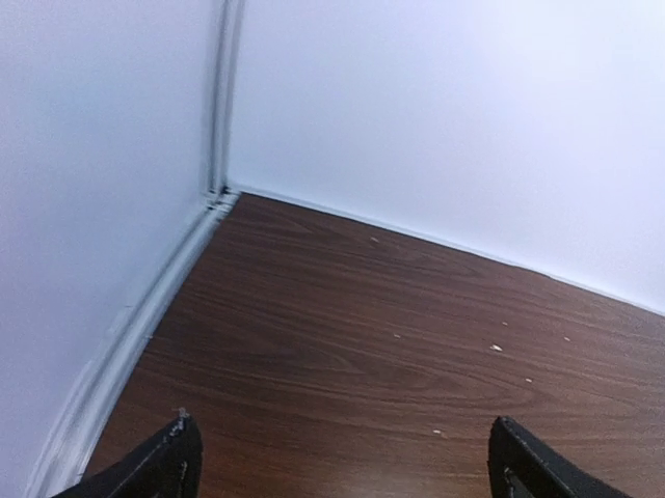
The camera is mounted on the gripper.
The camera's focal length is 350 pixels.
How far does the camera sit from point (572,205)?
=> approx. 46.6 centimeters
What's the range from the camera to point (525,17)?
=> approx. 32.0 centimeters
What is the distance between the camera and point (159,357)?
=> approx. 27.4 centimeters
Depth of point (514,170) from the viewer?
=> approx. 45.0 centimeters
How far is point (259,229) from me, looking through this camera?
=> approx. 43.8 centimeters
